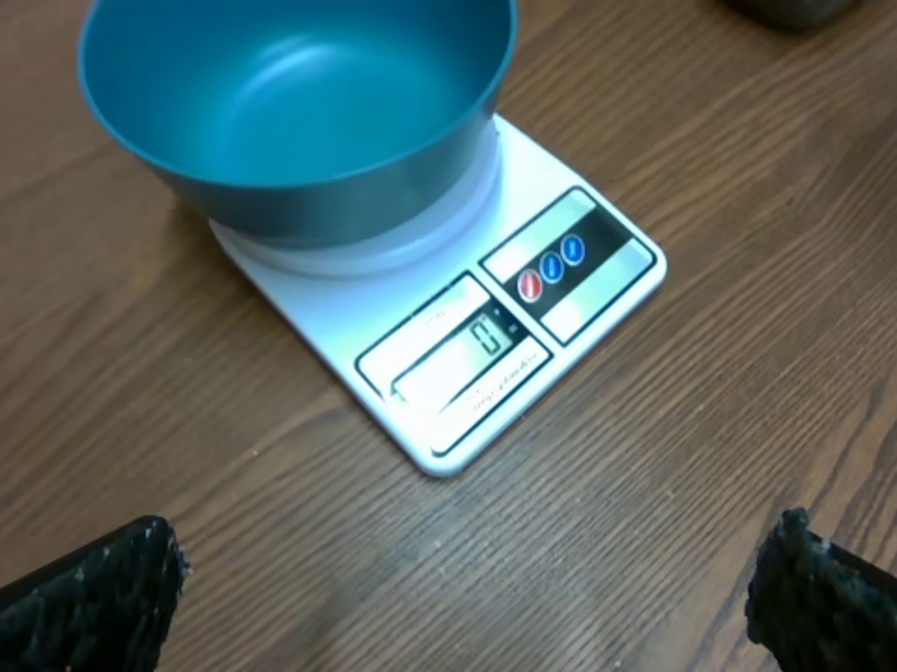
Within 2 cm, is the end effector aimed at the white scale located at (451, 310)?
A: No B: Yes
A
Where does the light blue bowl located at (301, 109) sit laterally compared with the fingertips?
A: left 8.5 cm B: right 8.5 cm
A
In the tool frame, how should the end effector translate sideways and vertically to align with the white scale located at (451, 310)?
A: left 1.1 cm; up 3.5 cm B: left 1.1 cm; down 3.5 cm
B
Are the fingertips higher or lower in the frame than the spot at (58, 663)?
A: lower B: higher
B
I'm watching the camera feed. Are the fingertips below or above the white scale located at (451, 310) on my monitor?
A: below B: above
A
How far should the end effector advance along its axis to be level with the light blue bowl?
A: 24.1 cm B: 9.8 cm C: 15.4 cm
A
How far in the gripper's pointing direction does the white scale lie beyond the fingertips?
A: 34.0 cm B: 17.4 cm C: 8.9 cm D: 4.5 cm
B
